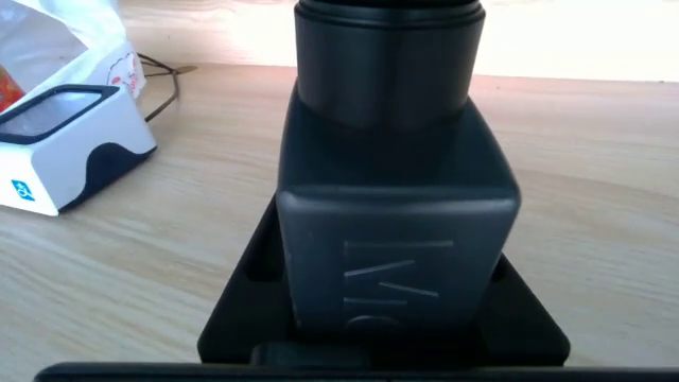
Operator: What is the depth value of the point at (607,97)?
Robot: 34.2 centimetres
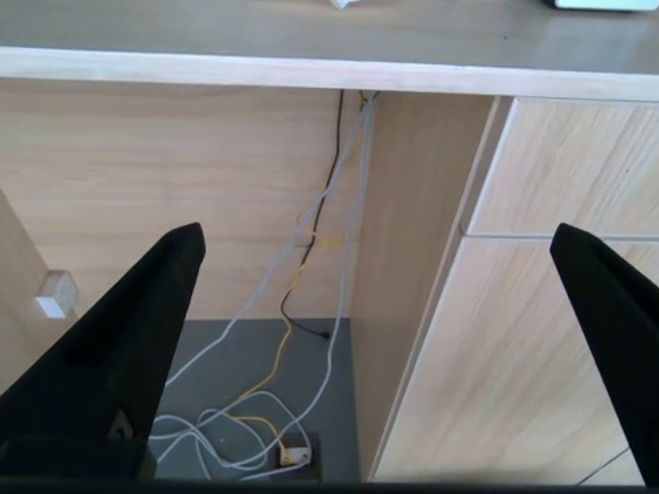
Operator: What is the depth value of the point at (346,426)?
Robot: 106.0 centimetres
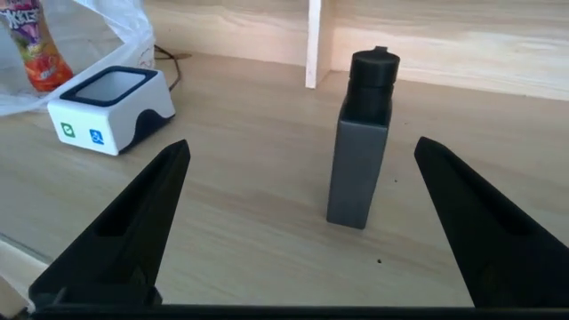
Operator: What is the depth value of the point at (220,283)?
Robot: 21.5 centimetres
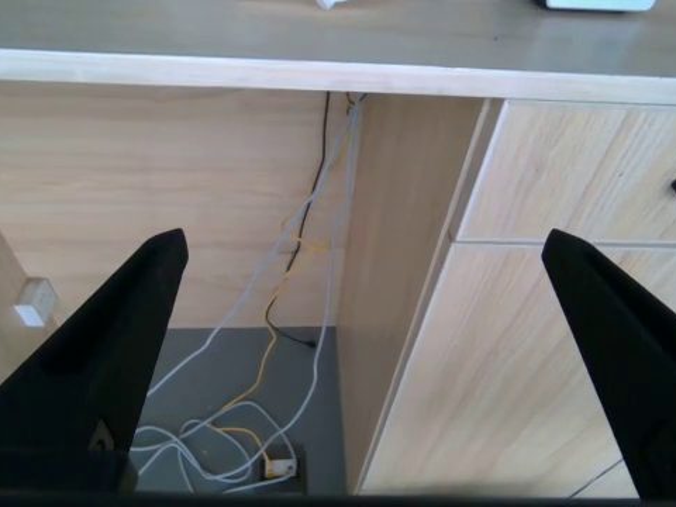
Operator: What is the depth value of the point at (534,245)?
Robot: 41.8 centimetres
